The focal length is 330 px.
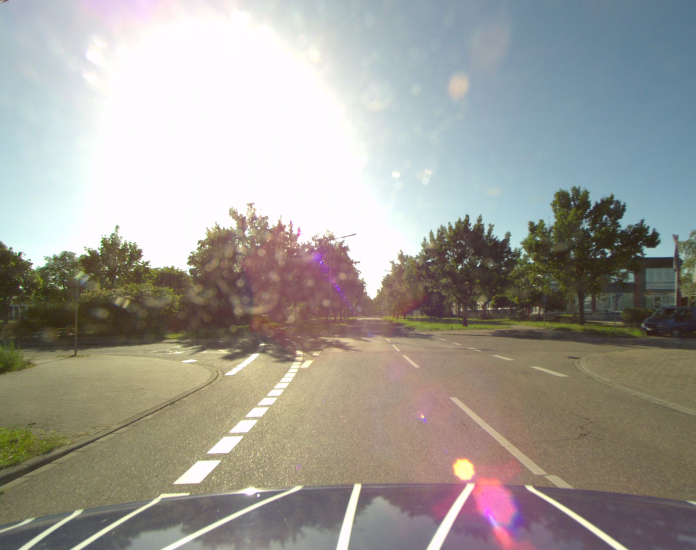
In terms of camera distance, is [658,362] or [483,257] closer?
[658,362]

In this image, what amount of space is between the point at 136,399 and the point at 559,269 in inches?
1212

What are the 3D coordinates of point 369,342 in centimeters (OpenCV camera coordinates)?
(130, 410, 1962)

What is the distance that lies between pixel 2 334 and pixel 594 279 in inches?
1697

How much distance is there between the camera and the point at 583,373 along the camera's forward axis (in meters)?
9.18

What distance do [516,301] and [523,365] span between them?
112ft

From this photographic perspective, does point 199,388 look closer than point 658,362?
Yes

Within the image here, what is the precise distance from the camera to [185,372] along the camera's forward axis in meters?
10.1

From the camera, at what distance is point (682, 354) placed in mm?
13042

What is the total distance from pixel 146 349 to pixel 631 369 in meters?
20.0

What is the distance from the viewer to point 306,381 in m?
8.41

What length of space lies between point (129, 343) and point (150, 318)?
4.05 meters

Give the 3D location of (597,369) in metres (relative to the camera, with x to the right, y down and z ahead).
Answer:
(7.62, 2.89, 9.67)

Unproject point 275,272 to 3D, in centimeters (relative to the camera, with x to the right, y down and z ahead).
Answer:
(-781, -14, 3706)

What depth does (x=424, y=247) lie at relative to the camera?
33.2 metres

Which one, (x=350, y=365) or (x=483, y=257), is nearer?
(x=350, y=365)

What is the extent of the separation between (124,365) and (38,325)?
650 inches

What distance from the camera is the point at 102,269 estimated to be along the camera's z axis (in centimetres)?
3489

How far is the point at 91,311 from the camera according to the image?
21.7 meters

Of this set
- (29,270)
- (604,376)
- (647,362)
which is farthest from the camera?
(29,270)

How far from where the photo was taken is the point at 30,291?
23.9 metres

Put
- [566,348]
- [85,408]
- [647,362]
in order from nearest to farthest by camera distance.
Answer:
1. [85,408]
2. [647,362]
3. [566,348]

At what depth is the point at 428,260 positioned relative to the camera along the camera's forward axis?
33.5 meters
